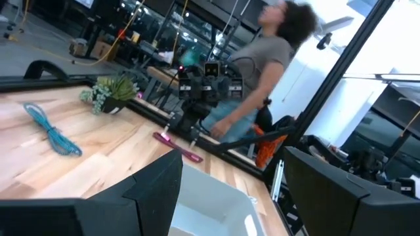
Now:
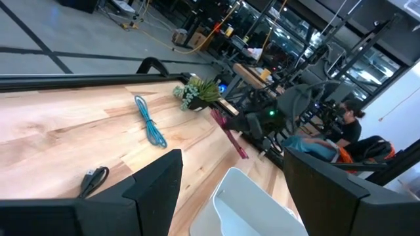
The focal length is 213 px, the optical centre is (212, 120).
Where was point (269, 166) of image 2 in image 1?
[202, 154]
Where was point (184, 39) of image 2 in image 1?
[85, 50]
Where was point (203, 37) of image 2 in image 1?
[108, 46]
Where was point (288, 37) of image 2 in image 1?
[195, 40]
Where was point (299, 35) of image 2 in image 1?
[205, 37]
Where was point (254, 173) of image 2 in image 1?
[189, 161]
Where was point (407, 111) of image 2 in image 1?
[298, 90]
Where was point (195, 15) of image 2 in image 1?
[93, 22]
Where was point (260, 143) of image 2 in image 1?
[189, 134]
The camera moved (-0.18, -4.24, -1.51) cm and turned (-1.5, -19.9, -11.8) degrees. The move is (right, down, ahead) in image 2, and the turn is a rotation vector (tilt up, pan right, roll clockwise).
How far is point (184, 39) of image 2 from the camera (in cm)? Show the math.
In image 1: (85, 50)
Lens distortion: small
Without the rotation = (85, 50) rotated by (1.5, 19.9, 11.8) degrees = (185, 37)
Parallax in y = 37 - 39 = -2 px, too small to triangulate
Estimated depth ~ 427.2 cm
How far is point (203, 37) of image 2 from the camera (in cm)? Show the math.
In image 1: (108, 46)
Lens distortion: small
Without the rotation = (108, 46) rotated by (1.5, 19.9, 11.8) degrees = (204, 35)
Parallax in y = 35 - 37 = -2 px, too small to triangulate
Estimated depth ~ 436.3 cm
